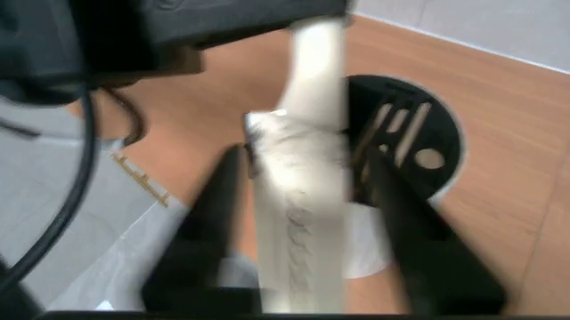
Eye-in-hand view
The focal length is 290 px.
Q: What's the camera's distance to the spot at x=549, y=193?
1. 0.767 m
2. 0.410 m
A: 2.
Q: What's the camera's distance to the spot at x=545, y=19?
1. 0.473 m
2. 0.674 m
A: 1.
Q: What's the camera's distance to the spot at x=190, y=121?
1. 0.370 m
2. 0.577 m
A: 2.
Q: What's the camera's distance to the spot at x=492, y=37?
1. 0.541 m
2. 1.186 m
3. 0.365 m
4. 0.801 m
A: 1.
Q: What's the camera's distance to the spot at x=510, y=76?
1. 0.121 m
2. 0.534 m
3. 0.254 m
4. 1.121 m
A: 2.
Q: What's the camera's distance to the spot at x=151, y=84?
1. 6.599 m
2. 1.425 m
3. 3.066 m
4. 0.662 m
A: 4.
